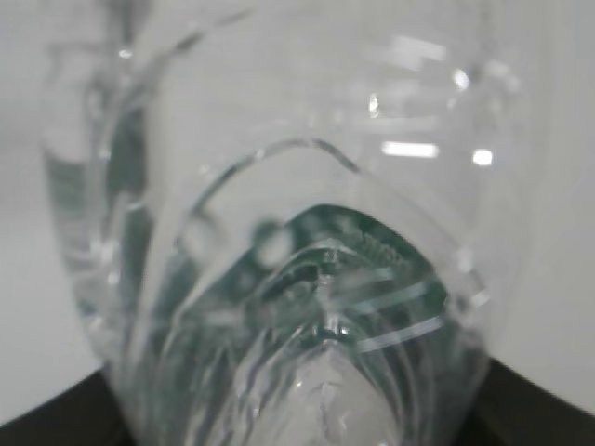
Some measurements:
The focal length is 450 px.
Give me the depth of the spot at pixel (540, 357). 40.4 cm
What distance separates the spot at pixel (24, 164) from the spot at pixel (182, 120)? 10.0 cm
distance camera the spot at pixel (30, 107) 27.7 cm
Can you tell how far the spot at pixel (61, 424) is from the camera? 6.4 cm
